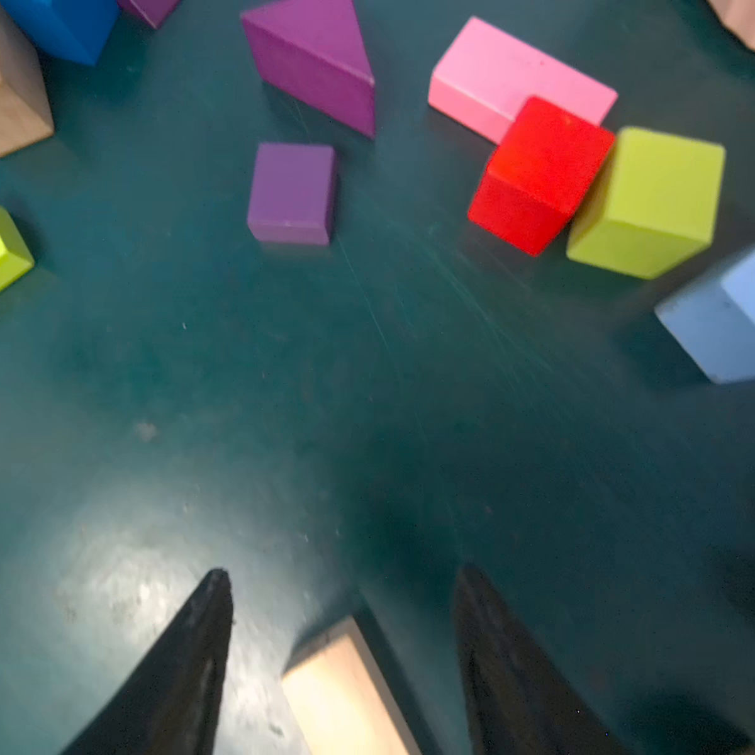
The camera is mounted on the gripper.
My fingers vs the pink block at (491, 72): how far apart, left to right?
right 5.7 centimeters
My fingers vs the red block at (549, 155): how far apart, left to right?
right 6.7 centimeters
My fingers vs the small purple cube at (293, 168): how far apart, left to right?
left 1.7 centimeters
Looking at the wrist camera feed, what's the up/down separation between the red block at (549, 155) and the gripper's pointing line?
up 8.1 centimeters
What's the remaining forward stroke to the red block at (549, 155)?
8.4 centimeters
From the camera's perspective on the wrist, up or down to point at the pink block at (491, 72)?
up
Still short of the pink block at (491, 72) after the jaws advance 7.2 centimeters straight ahead? Write 1 for yes and 0 for no.
1
